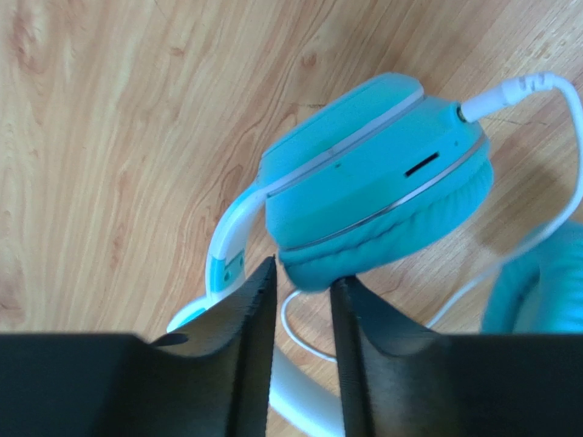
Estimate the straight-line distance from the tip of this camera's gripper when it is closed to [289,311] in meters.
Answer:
0.16

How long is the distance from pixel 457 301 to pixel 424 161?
0.16 meters

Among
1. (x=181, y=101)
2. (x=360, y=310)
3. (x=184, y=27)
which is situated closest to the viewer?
(x=360, y=310)

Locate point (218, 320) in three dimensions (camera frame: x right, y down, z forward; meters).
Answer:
(-0.016, 0.022, 0.087)

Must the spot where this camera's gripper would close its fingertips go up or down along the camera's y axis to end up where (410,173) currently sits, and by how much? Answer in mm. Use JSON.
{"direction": "up", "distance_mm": 29}

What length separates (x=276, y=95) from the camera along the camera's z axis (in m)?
0.23

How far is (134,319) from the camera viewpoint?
37.5 centimetres

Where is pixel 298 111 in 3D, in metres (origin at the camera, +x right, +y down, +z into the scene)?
(0.004, -0.062, 0.226)

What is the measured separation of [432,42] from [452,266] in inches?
5.01

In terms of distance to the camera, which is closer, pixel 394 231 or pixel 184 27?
pixel 394 231

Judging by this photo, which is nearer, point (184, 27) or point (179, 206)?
point (184, 27)

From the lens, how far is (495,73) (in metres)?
0.18

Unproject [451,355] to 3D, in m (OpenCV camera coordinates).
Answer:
(0.014, 0.012, 0.034)

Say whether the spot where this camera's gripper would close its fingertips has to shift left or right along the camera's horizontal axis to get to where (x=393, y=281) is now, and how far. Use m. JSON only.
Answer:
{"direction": "right", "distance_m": 0.061}

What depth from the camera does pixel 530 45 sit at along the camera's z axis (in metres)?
0.17

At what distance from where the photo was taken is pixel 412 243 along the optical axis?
114 mm

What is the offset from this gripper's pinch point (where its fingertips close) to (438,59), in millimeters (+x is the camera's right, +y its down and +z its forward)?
(66, -94, 38)

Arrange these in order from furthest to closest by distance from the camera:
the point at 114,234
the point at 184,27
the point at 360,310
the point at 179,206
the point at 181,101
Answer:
the point at 114,234 > the point at 179,206 > the point at 181,101 > the point at 184,27 > the point at 360,310

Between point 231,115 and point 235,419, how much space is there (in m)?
0.20

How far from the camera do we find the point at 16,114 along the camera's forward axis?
31.1 centimetres

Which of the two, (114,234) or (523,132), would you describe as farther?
(114,234)

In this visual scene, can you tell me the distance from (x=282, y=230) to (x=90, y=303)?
33.5 cm

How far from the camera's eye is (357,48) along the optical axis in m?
0.20

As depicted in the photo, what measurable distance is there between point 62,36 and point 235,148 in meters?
0.14

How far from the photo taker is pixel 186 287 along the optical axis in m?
0.33

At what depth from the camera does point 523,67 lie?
0.18m

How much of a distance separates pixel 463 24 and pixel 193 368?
0.19 m
